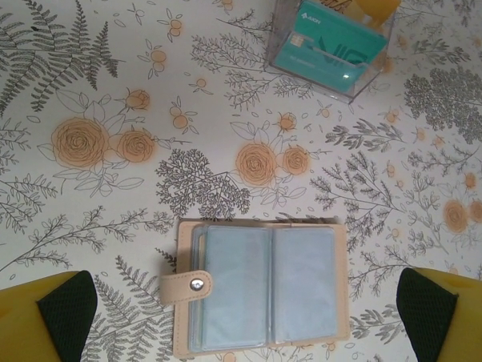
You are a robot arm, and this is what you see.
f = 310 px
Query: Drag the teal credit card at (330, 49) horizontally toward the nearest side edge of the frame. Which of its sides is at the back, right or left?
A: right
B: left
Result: B
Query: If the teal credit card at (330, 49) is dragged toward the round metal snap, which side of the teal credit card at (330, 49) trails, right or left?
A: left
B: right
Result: B
